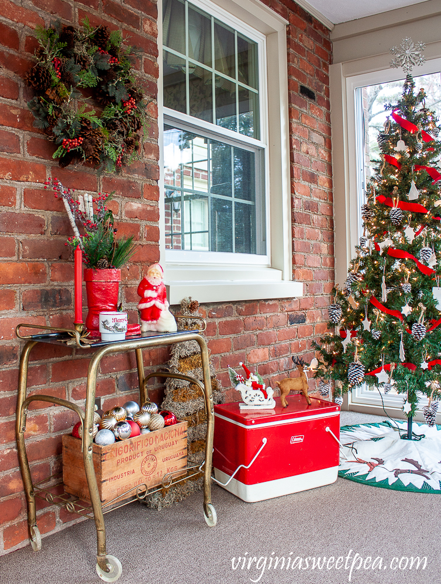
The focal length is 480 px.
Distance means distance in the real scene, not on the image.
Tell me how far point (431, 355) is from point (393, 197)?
83 centimetres

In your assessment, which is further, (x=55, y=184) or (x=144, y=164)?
(x=144, y=164)

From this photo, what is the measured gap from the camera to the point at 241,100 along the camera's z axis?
2805mm

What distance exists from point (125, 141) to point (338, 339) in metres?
1.54

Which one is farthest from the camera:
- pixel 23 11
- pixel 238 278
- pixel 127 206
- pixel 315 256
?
pixel 315 256

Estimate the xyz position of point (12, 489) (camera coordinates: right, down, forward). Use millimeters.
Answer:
(-673, 639, 1556)

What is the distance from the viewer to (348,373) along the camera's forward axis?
2.47 metres

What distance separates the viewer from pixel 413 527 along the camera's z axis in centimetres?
172

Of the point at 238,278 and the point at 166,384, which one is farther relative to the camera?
the point at 238,278

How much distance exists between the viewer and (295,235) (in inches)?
118

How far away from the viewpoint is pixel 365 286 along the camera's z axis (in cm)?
252

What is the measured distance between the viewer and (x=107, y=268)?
1.58 meters

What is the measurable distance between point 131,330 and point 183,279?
756 millimetres

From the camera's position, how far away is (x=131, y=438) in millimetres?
1584

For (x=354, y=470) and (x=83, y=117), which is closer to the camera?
(x=83, y=117)

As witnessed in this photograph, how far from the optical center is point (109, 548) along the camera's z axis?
5.24ft

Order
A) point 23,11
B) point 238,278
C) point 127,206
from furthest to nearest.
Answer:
point 238,278 → point 127,206 → point 23,11

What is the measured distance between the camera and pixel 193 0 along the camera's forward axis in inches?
96.6

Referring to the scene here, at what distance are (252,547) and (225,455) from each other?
47 cm

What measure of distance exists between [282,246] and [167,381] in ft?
4.10

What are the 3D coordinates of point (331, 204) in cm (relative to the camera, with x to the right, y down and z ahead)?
(79, -62, 338)

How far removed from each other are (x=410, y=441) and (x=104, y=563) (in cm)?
173

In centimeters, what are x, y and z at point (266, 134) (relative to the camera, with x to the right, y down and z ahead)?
(29, -97, 295)
